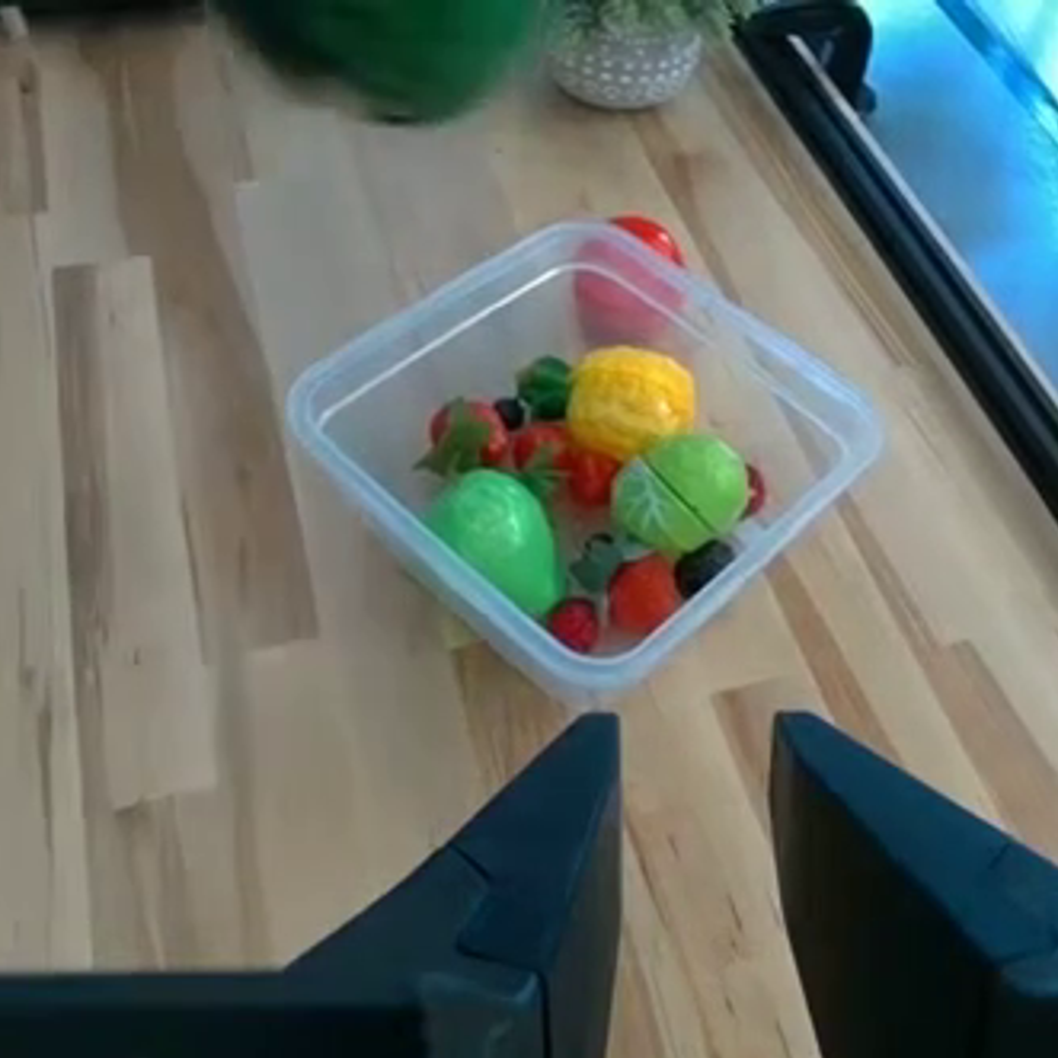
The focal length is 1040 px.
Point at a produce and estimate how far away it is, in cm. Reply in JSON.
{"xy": [631, 385], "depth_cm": 41.5}
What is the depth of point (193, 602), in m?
0.40
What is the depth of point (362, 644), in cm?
39.8
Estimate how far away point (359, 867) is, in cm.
35.1
